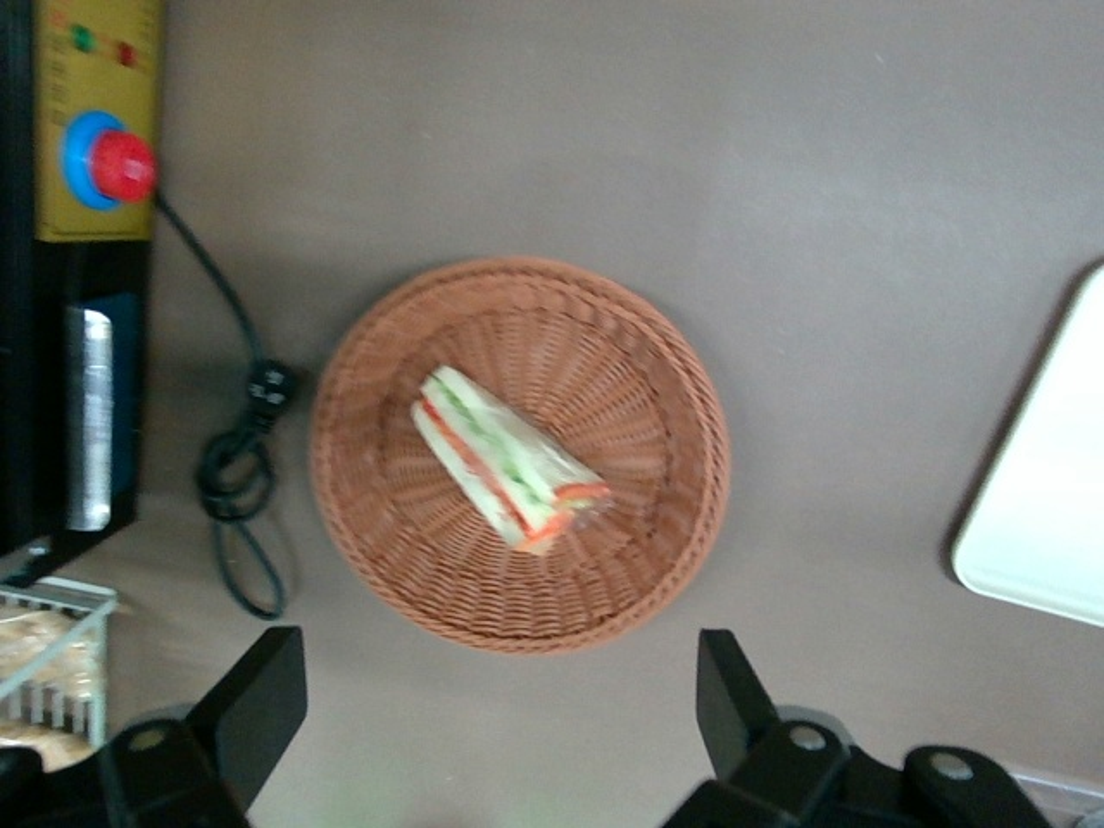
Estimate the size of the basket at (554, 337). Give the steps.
Real span ≈ 29.7 cm
Edge pixels: (313, 456), (728, 456)
Span in the image = 728 - 313 = 415 px
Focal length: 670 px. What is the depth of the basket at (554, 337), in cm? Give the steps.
Depth = focal length × real span / span in the image = 670 × 29.7 / 415 = 47.9 cm
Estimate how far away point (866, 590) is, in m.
0.543
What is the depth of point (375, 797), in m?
0.633
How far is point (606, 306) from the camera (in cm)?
43.8
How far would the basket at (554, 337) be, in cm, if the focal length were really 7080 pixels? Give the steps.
Depth = focal length × real span / span in the image = 7080 × 29.7 / 415 = 506.7 cm
